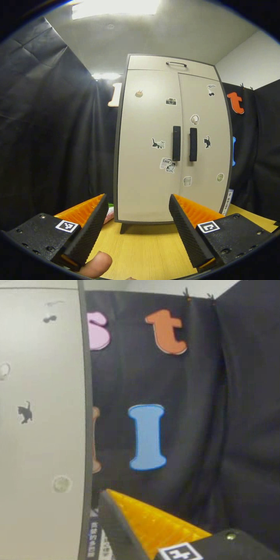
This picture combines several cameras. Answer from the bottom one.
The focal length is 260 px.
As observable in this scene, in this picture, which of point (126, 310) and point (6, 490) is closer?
point (6, 490)

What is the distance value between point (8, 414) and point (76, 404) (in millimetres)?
156

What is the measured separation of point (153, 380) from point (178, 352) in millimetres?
220

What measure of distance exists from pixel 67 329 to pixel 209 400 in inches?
32.81

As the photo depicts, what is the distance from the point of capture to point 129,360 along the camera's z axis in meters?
1.126

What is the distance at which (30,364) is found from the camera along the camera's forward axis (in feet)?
1.698

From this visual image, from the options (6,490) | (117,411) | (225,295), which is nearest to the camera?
(6,490)

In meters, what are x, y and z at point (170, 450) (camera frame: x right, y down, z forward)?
(0.145, 0.153, 1.136)

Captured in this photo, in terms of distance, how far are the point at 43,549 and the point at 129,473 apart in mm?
619

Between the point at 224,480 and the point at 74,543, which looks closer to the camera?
the point at 74,543

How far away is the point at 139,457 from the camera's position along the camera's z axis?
3.584 feet

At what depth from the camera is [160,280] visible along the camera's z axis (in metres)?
1.901

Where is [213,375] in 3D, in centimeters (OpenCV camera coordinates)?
(38.4, -23.0, 122.2)

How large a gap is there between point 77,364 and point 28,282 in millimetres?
326

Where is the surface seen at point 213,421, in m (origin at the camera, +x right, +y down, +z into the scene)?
(0.368, 0.017, 1.209)

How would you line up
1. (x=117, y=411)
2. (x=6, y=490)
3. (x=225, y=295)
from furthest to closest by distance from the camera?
(x=225, y=295)
(x=117, y=411)
(x=6, y=490)

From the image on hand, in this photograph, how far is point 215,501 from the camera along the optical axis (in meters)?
1.188

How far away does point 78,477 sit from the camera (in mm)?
530

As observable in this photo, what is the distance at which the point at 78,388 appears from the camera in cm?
55.5

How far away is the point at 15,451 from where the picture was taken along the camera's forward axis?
1.584 feet

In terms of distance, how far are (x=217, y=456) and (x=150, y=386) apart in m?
0.514

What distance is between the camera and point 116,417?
1078mm

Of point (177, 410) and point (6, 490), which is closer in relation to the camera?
point (6, 490)
